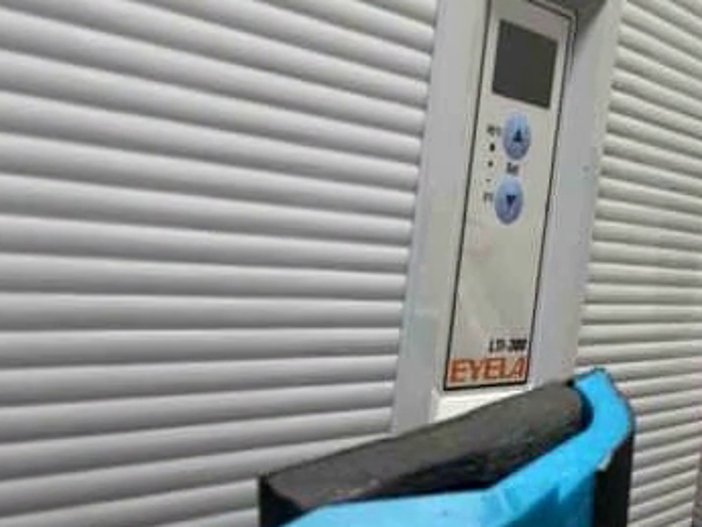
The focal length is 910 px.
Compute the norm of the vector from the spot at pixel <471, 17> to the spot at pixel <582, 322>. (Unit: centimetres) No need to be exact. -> About 11 cm.
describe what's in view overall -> A light grey panel with horizontal ridges fills most of the view, with a vertical control strip set into it. The strip has a dark display, two round blue arrow buttons and an orange EYELA logo. A blue and black gripper part pokes in from the bottom edge.
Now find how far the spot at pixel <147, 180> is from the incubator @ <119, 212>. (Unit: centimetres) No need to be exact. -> About 1 cm.
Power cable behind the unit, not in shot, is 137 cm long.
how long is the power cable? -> The power cable is 137 cm long.
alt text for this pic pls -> Control strip on a ridged grey lab unit, seen past a blue and black gripper.
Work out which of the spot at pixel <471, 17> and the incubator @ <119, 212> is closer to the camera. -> The incubator @ <119, 212>.
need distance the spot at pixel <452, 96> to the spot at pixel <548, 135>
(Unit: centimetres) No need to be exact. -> About 5 cm.
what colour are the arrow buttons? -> Light blue
